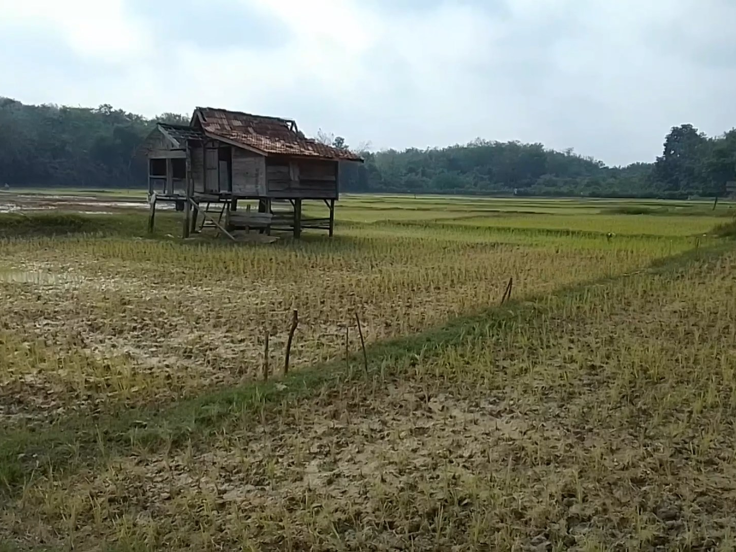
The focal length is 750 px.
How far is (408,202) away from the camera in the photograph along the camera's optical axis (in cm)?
4515

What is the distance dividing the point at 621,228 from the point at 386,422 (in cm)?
1928

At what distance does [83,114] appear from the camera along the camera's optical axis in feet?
218

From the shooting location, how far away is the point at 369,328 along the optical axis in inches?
334

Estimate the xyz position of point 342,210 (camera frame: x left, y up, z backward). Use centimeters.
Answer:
(115, 297, -3401)

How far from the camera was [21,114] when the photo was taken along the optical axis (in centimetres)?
6467

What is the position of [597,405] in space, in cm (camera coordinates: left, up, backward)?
(-178, -100, -571)

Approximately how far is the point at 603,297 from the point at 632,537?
7.19m

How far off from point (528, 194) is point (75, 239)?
50.5 meters

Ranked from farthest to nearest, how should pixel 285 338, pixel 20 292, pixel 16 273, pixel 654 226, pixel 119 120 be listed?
1. pixel 119 120
2. pixel 654 226
3. pixel 16 273
4. pixel 20 292
5. pixel 285 338

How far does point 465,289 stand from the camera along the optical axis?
36.6 feet

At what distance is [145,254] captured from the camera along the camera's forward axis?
616 inches

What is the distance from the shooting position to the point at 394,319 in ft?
29.4

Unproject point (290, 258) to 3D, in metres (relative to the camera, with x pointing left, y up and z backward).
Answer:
(1.53, 0.34, -14.91)

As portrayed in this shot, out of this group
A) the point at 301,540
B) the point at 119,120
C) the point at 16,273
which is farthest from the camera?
the point at 119,120

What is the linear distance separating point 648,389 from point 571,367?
85 cm

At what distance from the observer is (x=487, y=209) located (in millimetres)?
35407

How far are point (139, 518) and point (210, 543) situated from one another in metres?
0.49

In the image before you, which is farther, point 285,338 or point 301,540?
point 285,338

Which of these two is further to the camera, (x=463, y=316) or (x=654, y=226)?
(x=654, y=226)

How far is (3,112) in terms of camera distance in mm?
57017

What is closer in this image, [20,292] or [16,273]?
[20,292]

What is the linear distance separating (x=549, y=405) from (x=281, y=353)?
276 centimetres
